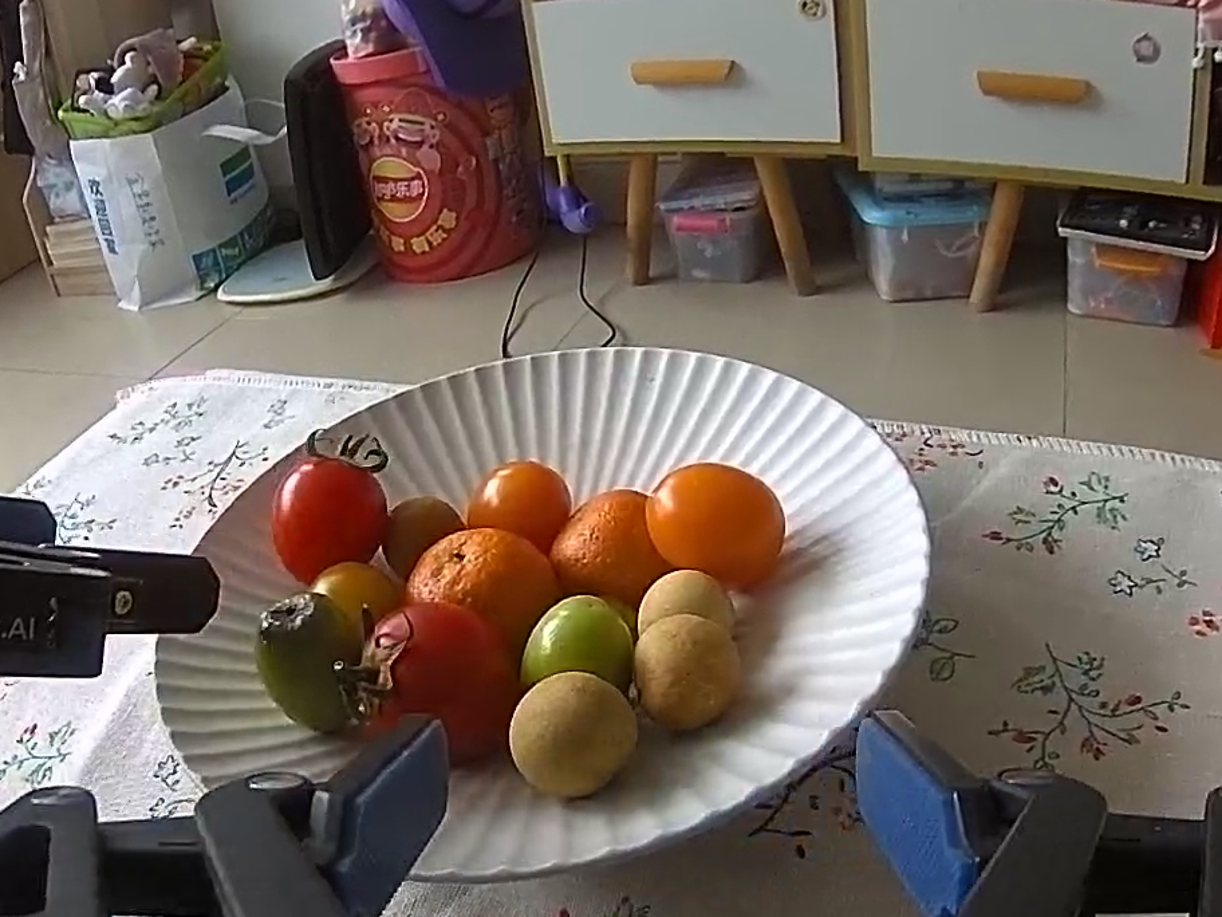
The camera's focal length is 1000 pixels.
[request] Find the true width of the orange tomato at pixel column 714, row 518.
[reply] Roughly 0.037 meters
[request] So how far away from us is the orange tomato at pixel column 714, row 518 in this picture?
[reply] Roughly 0.256 meters
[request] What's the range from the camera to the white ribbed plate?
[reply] Roughly 0.332 meters
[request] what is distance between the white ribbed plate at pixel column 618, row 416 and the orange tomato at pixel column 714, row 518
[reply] Roughly 0.087 meters
